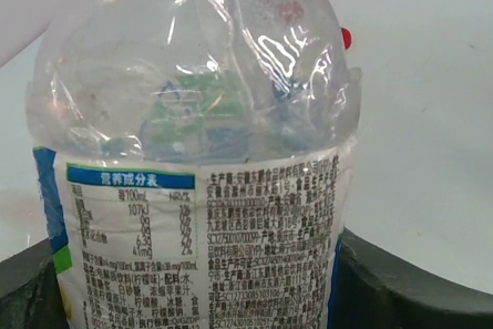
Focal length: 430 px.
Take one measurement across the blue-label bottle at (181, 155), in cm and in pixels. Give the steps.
True size ~ 6.0 cm
Endpoints: (34, 155), (352, 155)
Apparent size = 352 - 34 = 318 px
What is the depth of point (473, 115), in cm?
45.4
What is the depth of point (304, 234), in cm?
7.9
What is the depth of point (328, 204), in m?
0.080
